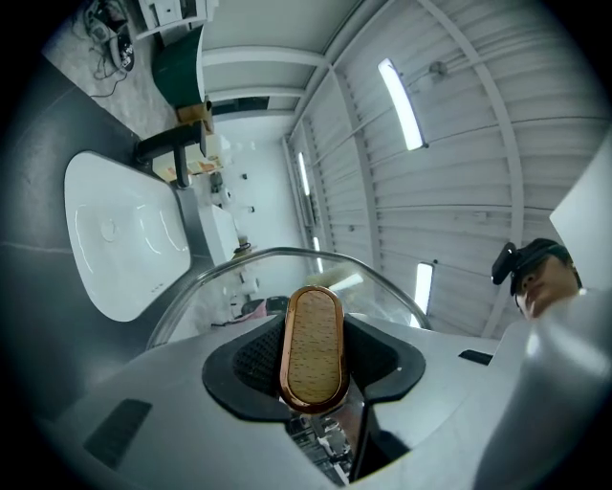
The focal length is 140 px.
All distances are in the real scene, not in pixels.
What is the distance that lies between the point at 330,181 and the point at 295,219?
6.727ft

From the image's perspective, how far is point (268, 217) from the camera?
15.619 feet

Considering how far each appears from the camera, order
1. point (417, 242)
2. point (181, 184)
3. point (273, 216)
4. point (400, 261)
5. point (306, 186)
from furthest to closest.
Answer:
point (273, 216) > point (306, 186) > point (400, 261) > point (417, 242) > point (181, 184)

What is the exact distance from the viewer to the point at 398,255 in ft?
7.36

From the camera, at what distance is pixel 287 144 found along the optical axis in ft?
14.62

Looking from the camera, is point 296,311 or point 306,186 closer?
point 296,311

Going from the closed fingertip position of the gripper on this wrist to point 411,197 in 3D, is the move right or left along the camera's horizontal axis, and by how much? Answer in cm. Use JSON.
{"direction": "right", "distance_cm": 139.7}

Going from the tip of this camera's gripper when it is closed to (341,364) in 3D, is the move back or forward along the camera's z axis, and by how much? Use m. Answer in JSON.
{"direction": "back", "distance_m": 0.040}

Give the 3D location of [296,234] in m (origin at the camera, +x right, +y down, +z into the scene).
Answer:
(-0.507, -0.334, 5.186)

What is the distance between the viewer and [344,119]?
2305 millimetres

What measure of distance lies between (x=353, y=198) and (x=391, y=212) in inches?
38.40

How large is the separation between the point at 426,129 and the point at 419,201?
93.1 cm

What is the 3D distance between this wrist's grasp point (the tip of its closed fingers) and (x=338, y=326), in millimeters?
24

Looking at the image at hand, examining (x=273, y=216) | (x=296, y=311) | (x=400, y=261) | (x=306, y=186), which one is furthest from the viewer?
(x=273, y=216)

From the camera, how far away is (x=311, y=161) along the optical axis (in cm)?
365.7

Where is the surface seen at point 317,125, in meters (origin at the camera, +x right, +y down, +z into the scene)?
(0.177, -3.050, 3.132)

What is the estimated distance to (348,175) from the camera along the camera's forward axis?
2.80 meters

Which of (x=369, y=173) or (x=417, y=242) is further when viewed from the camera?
(x=369, y=173)

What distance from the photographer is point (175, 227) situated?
1.305 ft

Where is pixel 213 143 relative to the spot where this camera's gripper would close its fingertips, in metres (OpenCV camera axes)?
(-0.275, -0.332, 0.197)

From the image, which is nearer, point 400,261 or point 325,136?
point 400,261

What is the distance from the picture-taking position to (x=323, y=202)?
396.3 cm

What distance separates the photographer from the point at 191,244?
48.7 centimetres

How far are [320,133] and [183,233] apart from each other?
3.94 meters

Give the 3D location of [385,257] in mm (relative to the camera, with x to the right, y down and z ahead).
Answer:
(1389, 255, 2522)

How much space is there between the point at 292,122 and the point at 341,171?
2610 mm

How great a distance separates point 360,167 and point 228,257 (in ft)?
8.13
